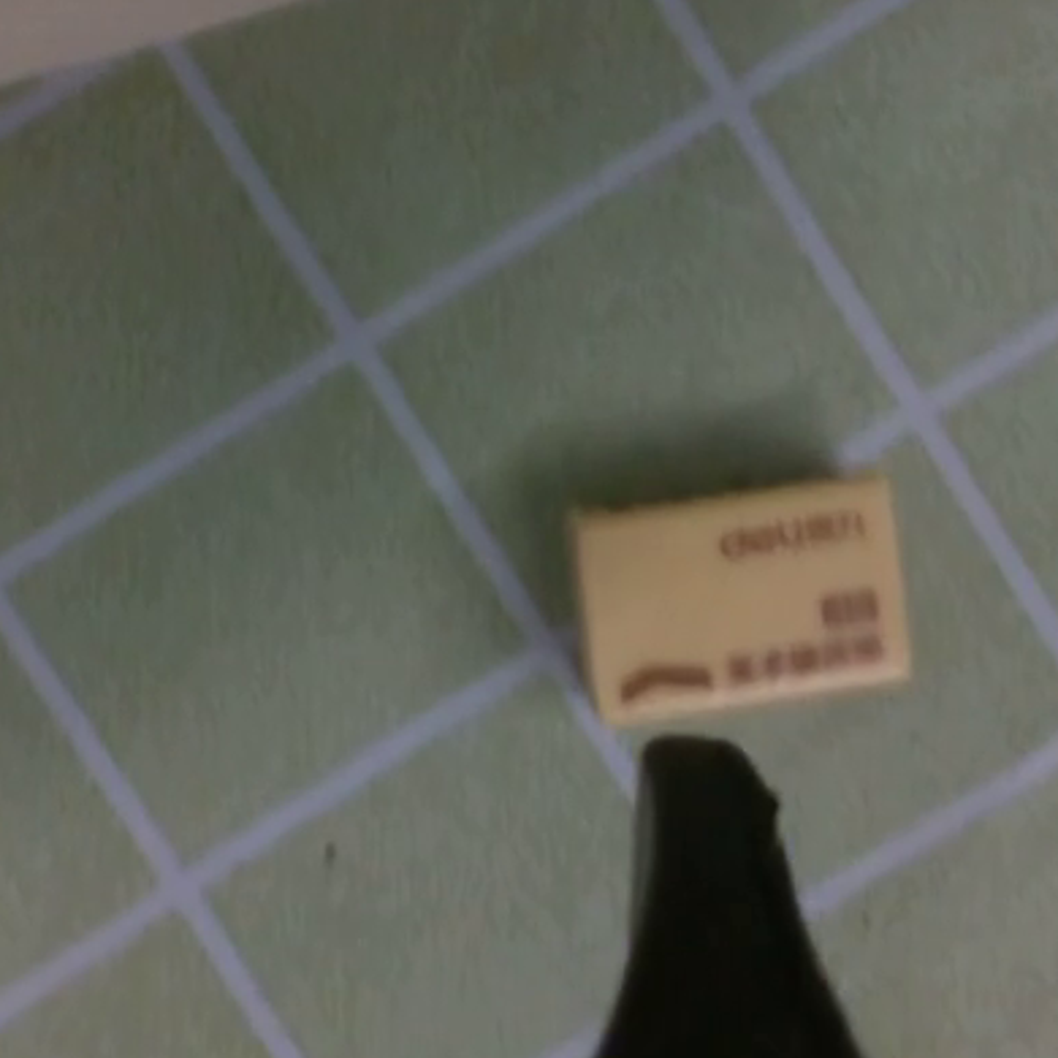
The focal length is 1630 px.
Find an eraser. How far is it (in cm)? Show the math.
Position in the image: (736, 598)
Edge pixels: (581, 625), (904, 582)
Span in the image = √((904 - 581)² + (625 - 582)²) = 326 px
True span ≈ 3.7 cm
Depth = focal length × true span / span in the image = 1630 × 3.7 / 326 = 18.5 cm
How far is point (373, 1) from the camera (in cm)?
19.2
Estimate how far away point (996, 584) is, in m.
0.196
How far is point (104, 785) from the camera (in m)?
0.195
